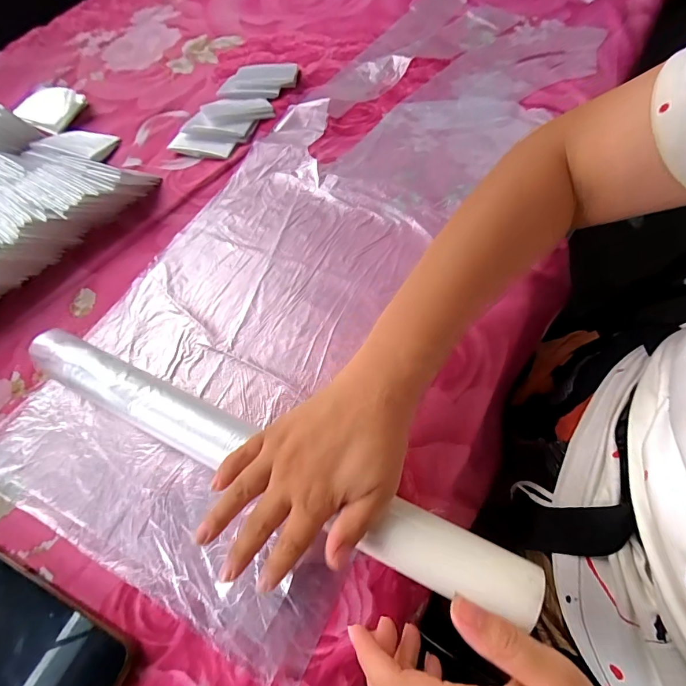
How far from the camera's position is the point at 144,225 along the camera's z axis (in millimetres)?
432

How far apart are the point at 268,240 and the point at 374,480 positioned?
0.917 feet

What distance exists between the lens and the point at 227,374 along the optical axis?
1.090ft

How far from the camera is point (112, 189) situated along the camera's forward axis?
1.362ft

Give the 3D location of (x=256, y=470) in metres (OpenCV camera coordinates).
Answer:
(-0.053, 0.079, 0.235)

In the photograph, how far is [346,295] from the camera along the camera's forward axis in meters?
0.363

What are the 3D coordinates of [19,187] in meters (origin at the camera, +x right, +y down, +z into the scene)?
(-0.333, -0.160, 0.408)

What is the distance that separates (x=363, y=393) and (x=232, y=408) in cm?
13.5

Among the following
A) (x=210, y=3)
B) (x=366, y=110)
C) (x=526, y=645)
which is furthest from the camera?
(x=210, y=3)

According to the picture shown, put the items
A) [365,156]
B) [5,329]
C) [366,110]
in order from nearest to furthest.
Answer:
[5,329]
[365,156]
[366,110]

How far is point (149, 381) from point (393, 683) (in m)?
0.251

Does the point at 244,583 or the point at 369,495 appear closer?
the point at 369,495

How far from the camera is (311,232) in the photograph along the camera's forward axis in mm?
406

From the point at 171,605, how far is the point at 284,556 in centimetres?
9.4

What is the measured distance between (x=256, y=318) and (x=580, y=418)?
28.7 cm

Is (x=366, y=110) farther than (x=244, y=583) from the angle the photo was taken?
Yes

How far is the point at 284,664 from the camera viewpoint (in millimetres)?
230

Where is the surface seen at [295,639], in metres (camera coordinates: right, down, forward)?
(-0.030, 0.186, 0.235)

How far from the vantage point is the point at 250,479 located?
0.768 ft

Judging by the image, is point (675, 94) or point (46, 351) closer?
point (675, 94)

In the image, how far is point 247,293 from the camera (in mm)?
373

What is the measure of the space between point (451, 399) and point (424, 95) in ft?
1.357

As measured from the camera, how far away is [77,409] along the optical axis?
32.3cm
